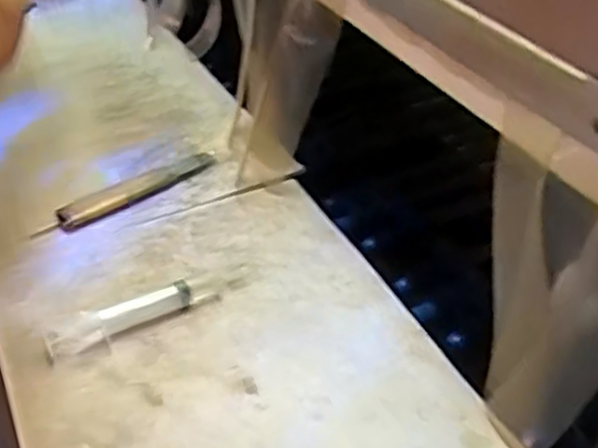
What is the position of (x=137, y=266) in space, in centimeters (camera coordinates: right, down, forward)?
(-13.6, 3.6, 62.1)

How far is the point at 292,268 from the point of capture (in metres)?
0.628

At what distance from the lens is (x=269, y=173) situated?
71.8cm

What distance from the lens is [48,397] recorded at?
51.7 centimetres

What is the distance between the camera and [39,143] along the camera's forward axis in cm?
82.9

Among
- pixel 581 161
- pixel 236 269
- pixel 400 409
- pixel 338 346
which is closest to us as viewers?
pixel 581 161

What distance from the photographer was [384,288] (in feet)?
1.970

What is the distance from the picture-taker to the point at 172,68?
0.918 m

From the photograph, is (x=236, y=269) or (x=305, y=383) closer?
(x=305, y=383)

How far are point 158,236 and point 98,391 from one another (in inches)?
6.85

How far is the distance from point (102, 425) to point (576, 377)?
0.308 m

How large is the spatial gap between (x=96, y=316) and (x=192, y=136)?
0.285m

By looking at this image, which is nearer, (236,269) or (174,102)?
(236,269)

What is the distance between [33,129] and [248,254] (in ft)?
1.093

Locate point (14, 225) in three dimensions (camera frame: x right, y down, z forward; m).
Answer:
(-0.285, 0.001, 0.733)

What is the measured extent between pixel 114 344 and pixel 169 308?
1.98 inches

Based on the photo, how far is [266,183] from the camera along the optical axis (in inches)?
28.36

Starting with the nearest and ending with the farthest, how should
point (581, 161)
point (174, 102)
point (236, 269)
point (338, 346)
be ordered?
point (581, 161) → point (338, 346) → point (236, 269) → point (174, 102)

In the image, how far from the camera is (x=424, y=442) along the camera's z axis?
0.483 meters

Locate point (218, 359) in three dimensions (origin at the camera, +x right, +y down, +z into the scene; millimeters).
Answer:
(-60, 102, 550)

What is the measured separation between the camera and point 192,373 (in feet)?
1.765

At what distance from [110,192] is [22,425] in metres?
0.251

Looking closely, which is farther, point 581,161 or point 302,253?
point 302,253
